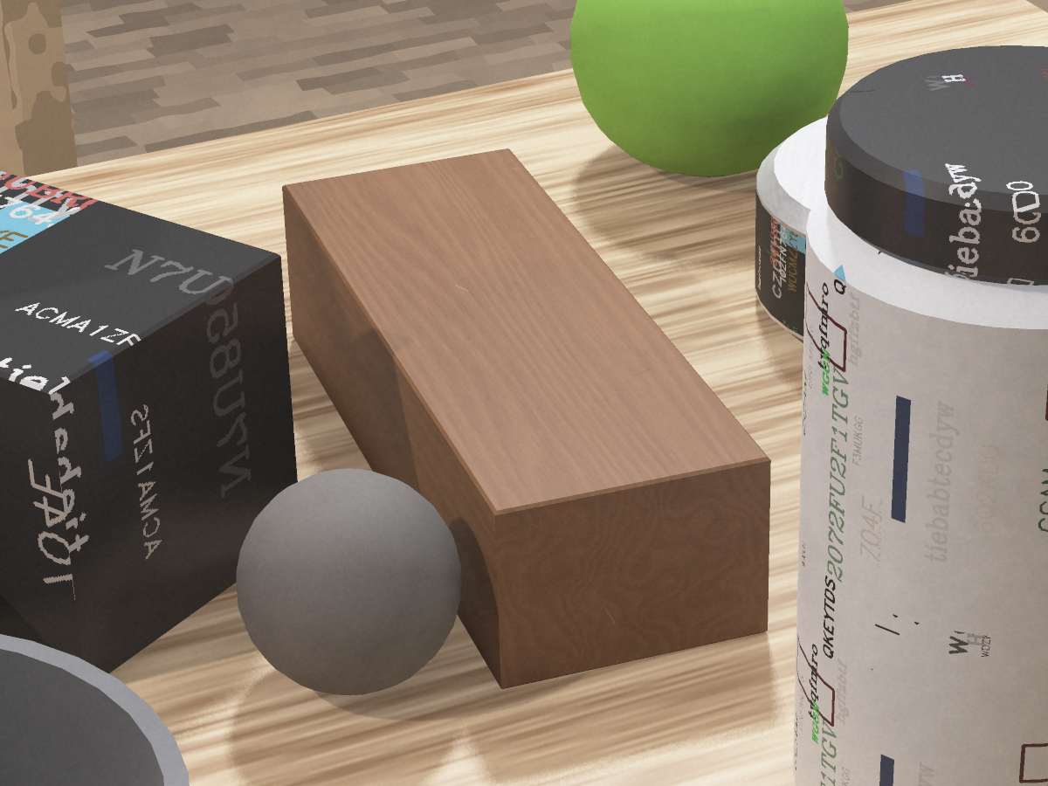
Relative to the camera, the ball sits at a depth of 52.0 centimetres.
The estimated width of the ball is 4.2 centimetres.
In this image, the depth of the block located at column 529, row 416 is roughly 55.8 centimetres.
